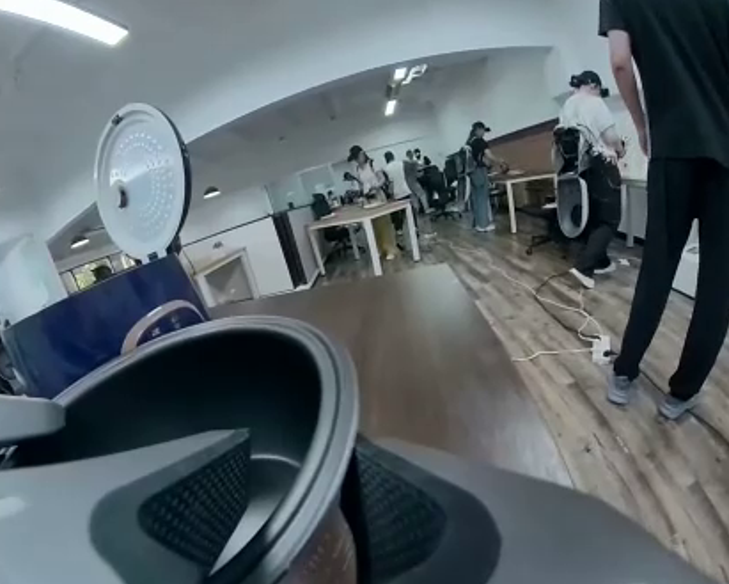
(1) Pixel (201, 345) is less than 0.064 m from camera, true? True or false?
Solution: False.
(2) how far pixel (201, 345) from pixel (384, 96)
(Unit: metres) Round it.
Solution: 5.4 m.
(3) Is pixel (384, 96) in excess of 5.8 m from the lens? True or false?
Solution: False.
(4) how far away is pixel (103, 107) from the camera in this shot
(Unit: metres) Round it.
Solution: 2.0 m.
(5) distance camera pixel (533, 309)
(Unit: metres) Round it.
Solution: 1.8 m.
